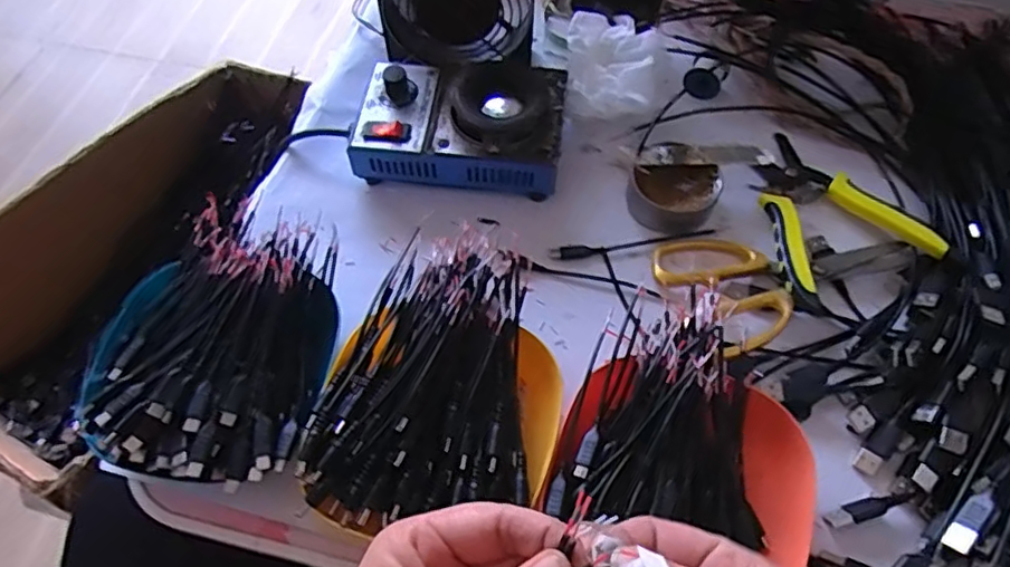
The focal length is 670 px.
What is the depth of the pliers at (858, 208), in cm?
47.3
